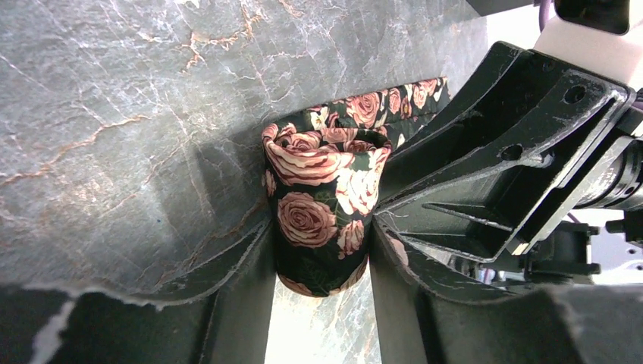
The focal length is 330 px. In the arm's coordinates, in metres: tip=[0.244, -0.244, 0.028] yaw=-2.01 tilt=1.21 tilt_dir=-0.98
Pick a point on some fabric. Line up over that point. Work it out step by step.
Fabric: at (318, 261)
Spot straight below the gripper: (287, 222)
Offset right in the picture ≈ -0.020 m, after correcting for the viewing angle (in raw pixels, the point is right of the landing spot)
Offset up in the picture ≈ -0.012 m
Picture right, in the arm's axes = (cos(yaw), sin(yaw)) = (cos(-2.01), sin(-2.01)) = (-0.425, -0.905)
Picture up, in the arm's axes = (-sin(yaw), cos(yaw)) = (0.905, -0.425)
Move = offset right · picture right + offset up · picture up = -0.020 · (-0.425, -0.905) + (-0.012) · (0.905, -0.425) = (-0.002, 0.023) m
New position = tip + move = (0.244, -0.244) + (-0.002, 0.023) = (0.242, -0.221) m
Distance to move = √((-0.002)² + 0.023²) = 0.023 m
Lined up before the move (within 0.02 m)? 0.023 ≥ 0.02, so no
